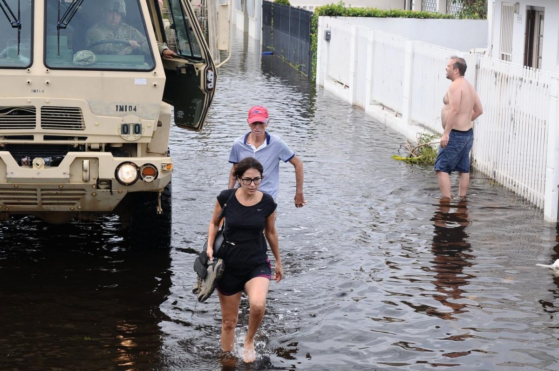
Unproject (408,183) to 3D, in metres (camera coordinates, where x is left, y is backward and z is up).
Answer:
(-1.81, -12.29, 0.03)

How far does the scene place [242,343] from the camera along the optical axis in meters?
6.55

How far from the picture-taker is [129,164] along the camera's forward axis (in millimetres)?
7594

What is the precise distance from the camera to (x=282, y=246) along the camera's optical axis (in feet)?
30.3

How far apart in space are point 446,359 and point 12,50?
467cm

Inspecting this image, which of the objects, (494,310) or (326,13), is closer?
(494,310)

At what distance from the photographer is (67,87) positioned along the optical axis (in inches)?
306

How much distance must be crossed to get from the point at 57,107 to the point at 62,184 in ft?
2.33

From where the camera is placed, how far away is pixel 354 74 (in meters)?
20.1

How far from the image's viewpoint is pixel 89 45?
8.06 meters

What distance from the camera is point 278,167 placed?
772 centimetres

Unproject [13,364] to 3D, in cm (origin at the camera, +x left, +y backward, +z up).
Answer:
(186, -611, -126)

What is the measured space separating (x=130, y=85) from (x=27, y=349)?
2.64m

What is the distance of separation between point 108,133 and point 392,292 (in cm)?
290

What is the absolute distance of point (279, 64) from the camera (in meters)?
29.6

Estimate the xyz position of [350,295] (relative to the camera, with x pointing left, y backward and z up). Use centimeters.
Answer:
(-63, -768, -97)

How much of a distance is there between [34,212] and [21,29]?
1.68m

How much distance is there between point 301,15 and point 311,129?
1111 centimetres

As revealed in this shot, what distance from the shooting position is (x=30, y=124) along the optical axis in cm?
767

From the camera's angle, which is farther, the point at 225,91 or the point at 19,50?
the point at 225,91

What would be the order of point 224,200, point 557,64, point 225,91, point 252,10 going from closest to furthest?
point 224,200
point 557,64
point 225,91
point 252,10

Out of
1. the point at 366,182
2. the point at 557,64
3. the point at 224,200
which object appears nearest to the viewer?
the point at 224,200

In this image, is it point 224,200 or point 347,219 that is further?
point 347,219
